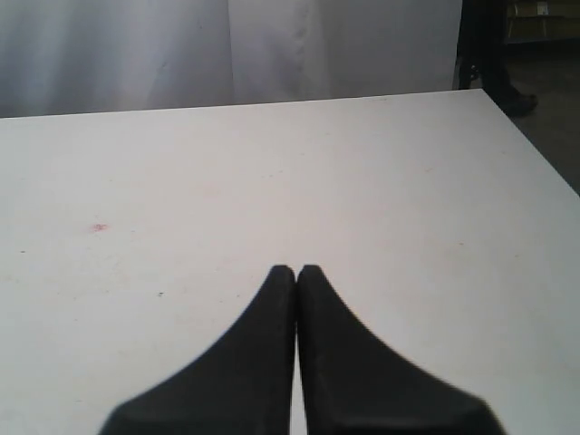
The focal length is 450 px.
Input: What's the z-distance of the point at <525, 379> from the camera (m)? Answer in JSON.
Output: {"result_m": 0.287}
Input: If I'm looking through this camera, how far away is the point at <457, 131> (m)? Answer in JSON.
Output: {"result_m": 0.559}
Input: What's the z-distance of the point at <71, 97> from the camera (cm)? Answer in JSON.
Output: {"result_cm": 81.6}
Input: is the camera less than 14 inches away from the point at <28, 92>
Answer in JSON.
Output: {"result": false}
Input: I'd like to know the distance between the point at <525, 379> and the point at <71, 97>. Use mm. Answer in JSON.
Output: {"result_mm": 816}
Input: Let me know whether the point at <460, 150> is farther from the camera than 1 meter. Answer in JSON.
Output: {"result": false}
